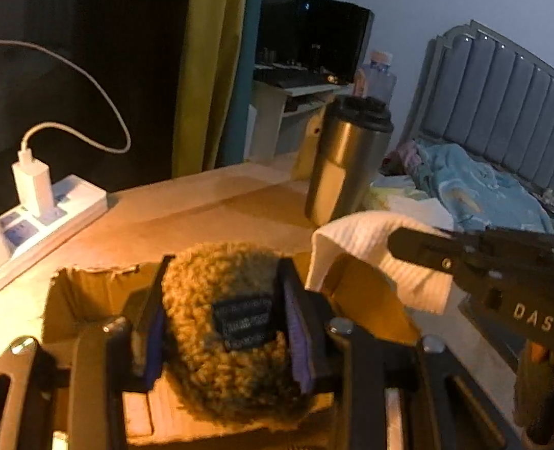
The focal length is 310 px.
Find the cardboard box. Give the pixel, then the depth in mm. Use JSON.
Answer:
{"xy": [85, 302], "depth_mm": 207}

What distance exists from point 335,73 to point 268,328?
1.74 m

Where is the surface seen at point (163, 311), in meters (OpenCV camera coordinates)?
(-0.033, 0.027, 0.087)

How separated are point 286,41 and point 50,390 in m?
1.73

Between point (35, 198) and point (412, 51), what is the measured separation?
208.8cm

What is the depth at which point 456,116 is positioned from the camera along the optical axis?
1.74m

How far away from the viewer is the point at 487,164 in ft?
5.51

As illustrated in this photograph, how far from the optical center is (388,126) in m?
0.34

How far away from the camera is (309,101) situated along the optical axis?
1.43 m

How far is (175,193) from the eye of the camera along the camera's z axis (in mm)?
411

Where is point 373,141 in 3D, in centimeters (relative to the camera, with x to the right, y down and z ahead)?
(11.2, -9.1, 33.5)

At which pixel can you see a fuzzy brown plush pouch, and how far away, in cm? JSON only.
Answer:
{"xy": [227, 308], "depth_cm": 8.9}

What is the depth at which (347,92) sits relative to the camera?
164.8cm

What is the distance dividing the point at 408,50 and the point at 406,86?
0.24 m

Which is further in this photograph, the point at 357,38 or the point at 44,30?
the point at 357,38

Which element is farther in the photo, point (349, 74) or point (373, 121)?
point (349, 74)

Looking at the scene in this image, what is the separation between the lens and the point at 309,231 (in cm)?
41.1

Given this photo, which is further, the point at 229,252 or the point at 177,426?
the point at 177,426

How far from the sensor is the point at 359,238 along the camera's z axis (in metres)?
0.17
